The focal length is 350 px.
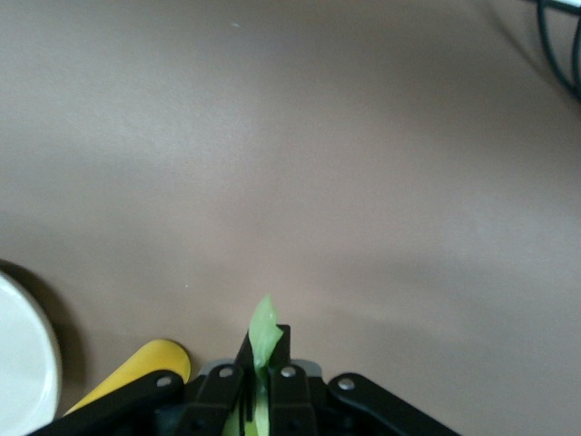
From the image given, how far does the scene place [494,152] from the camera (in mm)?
262

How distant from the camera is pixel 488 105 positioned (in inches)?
10.24

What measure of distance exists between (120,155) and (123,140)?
0.041 feet

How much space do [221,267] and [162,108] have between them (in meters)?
0.133

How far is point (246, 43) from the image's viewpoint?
26.7cm

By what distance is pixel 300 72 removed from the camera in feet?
0.872

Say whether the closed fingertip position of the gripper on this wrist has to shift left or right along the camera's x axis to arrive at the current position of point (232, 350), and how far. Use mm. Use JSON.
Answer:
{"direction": "left", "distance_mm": 37}

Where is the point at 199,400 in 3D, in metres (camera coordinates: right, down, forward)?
(-0.027, 0.052, 0.101)

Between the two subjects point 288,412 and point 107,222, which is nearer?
point 288,412

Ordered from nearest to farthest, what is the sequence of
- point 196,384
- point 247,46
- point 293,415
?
1. point 293,415
2. point 196,384
3. point 247,46

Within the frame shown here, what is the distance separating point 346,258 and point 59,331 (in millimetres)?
244

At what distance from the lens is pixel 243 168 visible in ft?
0.894

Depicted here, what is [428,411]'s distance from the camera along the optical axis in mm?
277

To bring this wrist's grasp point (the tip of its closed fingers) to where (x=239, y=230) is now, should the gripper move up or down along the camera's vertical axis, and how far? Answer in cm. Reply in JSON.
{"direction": "up", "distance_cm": 5.1}

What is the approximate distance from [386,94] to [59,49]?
25.8 cm

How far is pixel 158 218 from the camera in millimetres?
279

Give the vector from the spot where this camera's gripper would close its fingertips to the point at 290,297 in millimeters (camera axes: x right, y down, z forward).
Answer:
(9, 2, 113)

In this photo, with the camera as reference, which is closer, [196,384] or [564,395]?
[196,384]

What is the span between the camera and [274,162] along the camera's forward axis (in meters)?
0.271

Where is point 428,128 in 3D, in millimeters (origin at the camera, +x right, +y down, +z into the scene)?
(102, -68, 263)

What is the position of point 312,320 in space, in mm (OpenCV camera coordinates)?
(16, 79, 277)

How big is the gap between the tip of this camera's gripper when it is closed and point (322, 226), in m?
0.126

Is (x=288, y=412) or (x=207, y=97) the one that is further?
(x=207, y=97)

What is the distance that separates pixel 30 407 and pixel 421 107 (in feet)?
1.293

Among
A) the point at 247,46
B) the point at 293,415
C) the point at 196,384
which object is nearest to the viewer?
the point at 293,415

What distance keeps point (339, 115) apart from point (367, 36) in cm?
6.2

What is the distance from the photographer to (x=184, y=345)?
0.933 ft
